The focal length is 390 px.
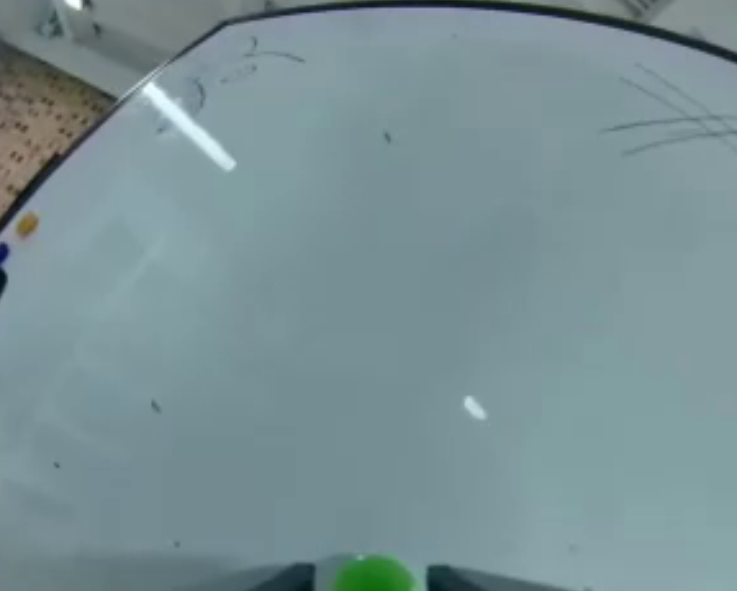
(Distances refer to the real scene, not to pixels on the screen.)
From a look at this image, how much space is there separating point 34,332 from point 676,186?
415mm

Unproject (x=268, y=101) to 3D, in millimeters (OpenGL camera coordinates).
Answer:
(-82, 163, -314)

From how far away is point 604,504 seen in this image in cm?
10.8

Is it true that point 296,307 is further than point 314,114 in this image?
No

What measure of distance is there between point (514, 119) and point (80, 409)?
0.306m

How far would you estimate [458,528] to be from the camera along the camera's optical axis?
11.5 centimetres

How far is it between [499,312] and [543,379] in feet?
0.112

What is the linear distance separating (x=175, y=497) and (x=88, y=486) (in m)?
0.058

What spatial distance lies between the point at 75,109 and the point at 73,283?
2692 millimetres

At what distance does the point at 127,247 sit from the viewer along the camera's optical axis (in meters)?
0.247

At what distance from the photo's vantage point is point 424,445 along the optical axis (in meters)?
0.134

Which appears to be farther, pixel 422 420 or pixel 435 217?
pixel 435 217

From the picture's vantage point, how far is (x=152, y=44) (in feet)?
7.347

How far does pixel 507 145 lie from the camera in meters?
0.219

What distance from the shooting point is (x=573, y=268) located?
0.164 meters

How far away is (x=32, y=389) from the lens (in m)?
0.199

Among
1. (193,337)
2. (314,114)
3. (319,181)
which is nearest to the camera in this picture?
(193,337)

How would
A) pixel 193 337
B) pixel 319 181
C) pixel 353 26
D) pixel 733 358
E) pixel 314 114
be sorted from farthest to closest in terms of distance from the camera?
pixel 353 26 > pixel 314 114 > pixel 319 181 > pixel 193 337 > pixel 733 358

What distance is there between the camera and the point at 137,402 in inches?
6.81

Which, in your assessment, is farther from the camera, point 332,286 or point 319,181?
point 319,181

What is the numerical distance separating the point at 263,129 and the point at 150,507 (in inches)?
10.30

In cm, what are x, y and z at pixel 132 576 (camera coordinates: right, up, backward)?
(-10.4, -11.6, -12.4)

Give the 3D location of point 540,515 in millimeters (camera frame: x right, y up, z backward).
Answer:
(59, -73, -112)
